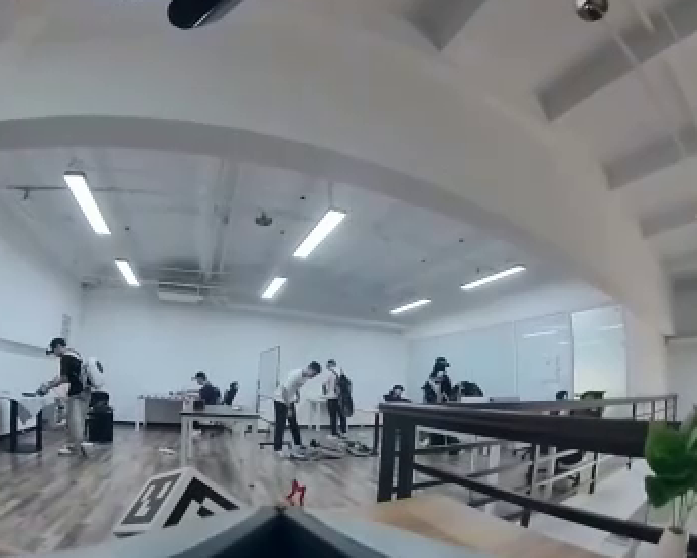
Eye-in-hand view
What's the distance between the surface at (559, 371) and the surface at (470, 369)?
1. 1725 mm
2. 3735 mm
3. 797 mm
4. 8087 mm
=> 1
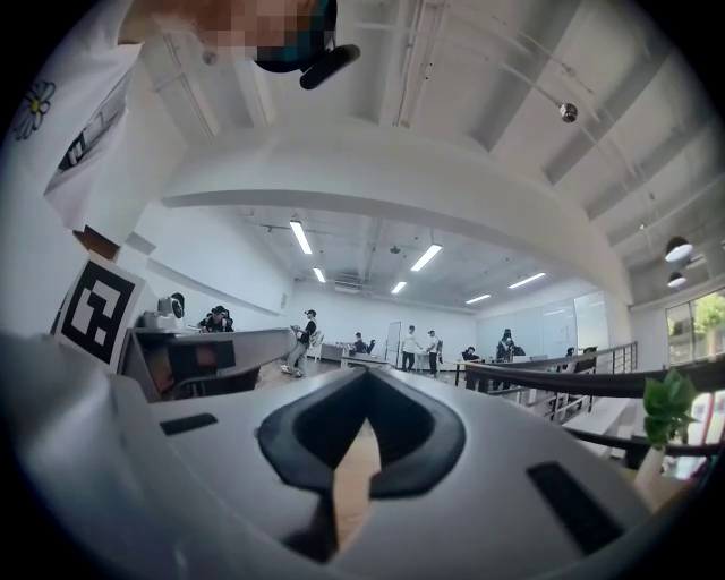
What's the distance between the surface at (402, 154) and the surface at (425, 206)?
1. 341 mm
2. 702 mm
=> 2
